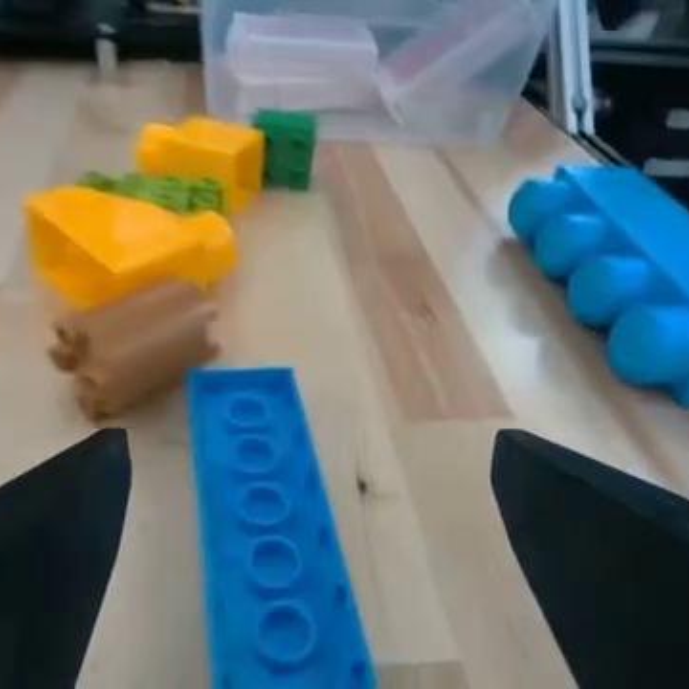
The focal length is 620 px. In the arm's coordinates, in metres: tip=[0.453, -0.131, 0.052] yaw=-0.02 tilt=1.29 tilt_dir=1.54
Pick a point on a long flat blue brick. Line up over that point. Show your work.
Long flat blue brick: at (270, 527)
Going straight down, the gripper lands at: (295, 601)
Error right in the picture ≈ -0.006 m
Error up in the picture ≈ 0.019 m
Picture right, in the arm's axes = (cos(yaw), sin(yaw)) = (cos(-0.02), sin(-0.02)) = (1.000, -0.020)
Picture up, in the arm's axes = (-sin(yaw), cos(yaw)) = (0.020, 1.000)
Move = error right × picture right + error up × picture up = -0.006 × (1.000, -0.020) + 0.019 × (0.020, 1.000) = (-0.006, 0.019) m
Target = tip + move = (0.453, -0.131) + (-0.006, 0.019) = (0.447, -0.112) m
Length of the move = √((-0.006)² + 0.019²) = 0.01992 m
Lined up before moving (within 0.02 m)? 0.01992 < 0.02, so yes
